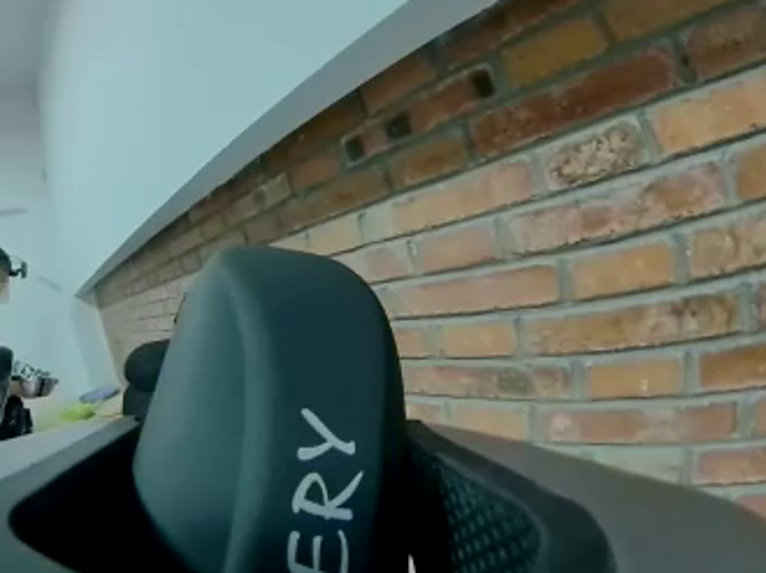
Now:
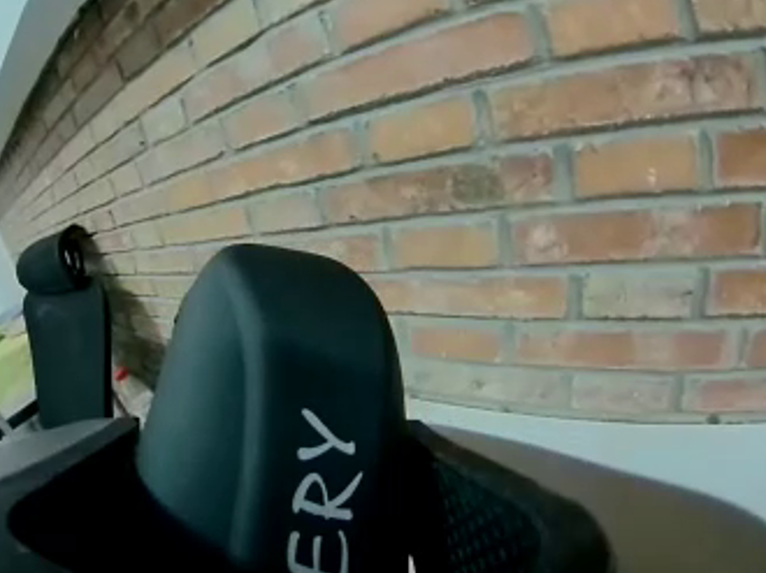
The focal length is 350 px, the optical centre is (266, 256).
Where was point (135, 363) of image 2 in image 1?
hidden
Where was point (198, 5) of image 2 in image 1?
[315, 211]
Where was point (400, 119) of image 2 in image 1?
[461, 329]
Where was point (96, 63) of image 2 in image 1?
[224, 225]
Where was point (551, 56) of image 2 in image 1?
[572, 299]
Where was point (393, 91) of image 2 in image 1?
[457, 309]
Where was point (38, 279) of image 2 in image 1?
[143, 376]
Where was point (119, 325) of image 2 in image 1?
hidden
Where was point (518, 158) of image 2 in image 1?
[545, 368]
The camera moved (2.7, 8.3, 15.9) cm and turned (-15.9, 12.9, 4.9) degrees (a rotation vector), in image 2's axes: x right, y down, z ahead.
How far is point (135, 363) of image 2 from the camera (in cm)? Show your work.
In image 1: hidden, so can't triangulate
Depth by eye ≈ 109.7 cm
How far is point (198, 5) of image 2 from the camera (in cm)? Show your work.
In image 1: (315, 211)
Lens distortion: too large to triangulate
Depth by eye ≈ 38.7 cm
